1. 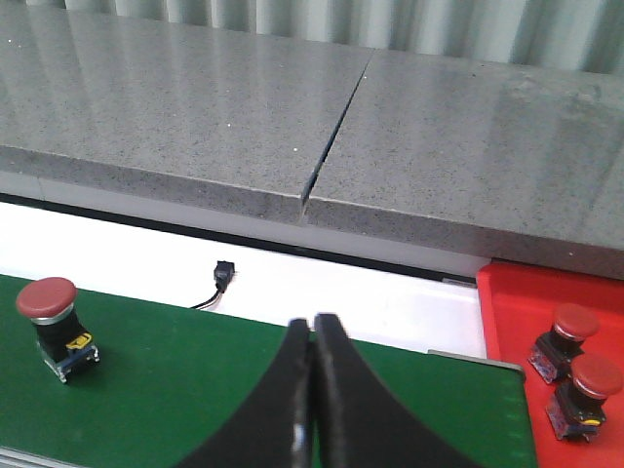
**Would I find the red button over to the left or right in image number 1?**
left

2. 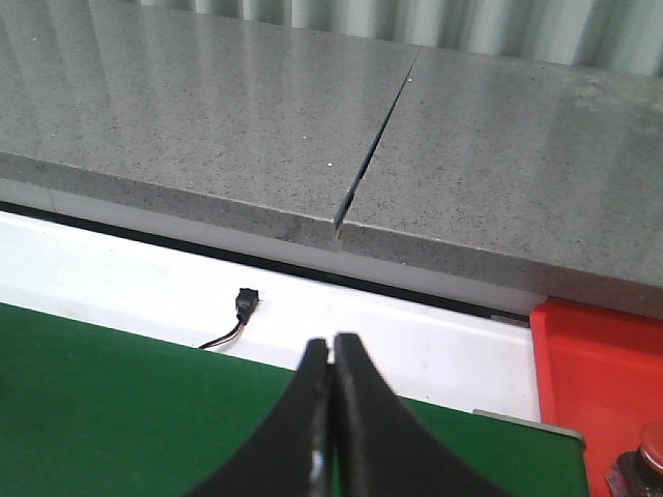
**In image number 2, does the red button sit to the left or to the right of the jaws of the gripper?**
right

